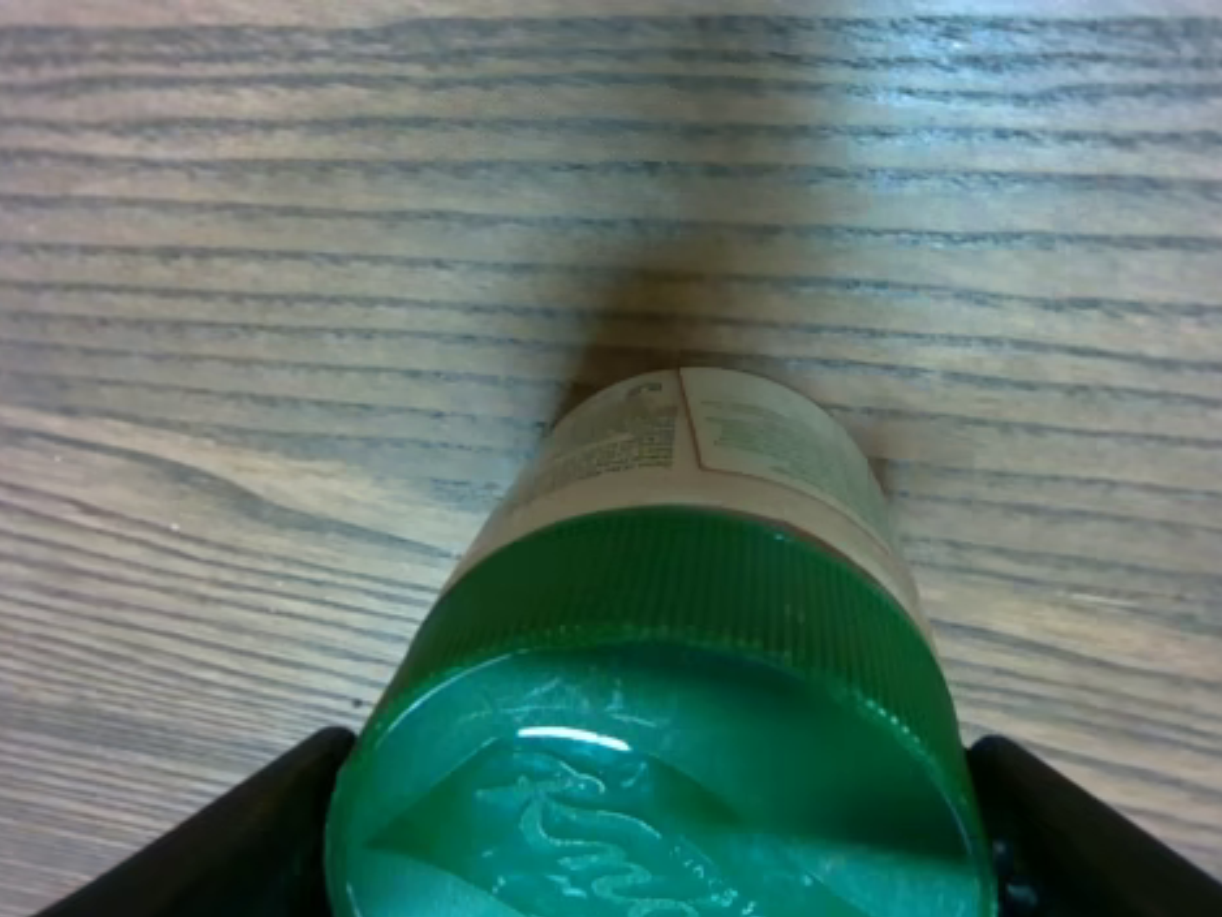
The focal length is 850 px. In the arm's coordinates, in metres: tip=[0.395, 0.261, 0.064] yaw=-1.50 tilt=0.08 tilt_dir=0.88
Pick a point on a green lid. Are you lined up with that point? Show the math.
Green lid: at (660, 756)
Spot straight below the gripper: (670, 775)
Offset right in the picture ≈ 0.000 m
Offset up in the picture ≈ 0.018 m
Picture right, in the arm's axes = (cos(yaw), sin(yaw)) = (cos(-1.50), sin(-1.50)) = (0.071, -0.997)
Picture up, in the arm's axes = (-sin(yaw), cos(yaw)) = (0.997, 0.071)
Move = offset right * picture right + offset up * picture up = 0.000 * (0.071, -0.997) + 0.018 * (0.997, 0.071) = (0.018, 0.001) m
Target = tip + move = (0.395, 0.261) + (0.018, 0.001) = (0.413, 0.262) m
Distance to move = sqrt(0.018^2 + 0.001^2) = 0.018 m
Lined up (within 0.02 m)? 0.018 < 0.02, so yes
